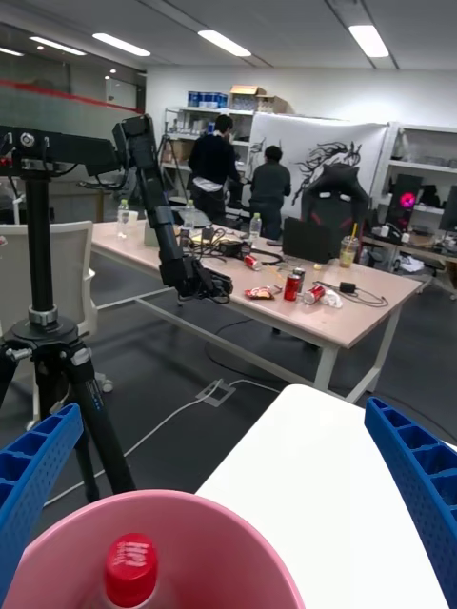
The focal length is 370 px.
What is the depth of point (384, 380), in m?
2.535
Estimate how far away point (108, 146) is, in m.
0.526
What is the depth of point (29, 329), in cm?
60.6
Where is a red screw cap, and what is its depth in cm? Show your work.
Pixel: (130, 570)
Edges: (104, 570), (157, 570)
Size in pixels = 157 − 104 = 53 px
True size ≈ 3.1 cm
Depth = focal length × true size ÷ size in pixels = 370 × 3.1 ÷ 53 = 21.6 cm
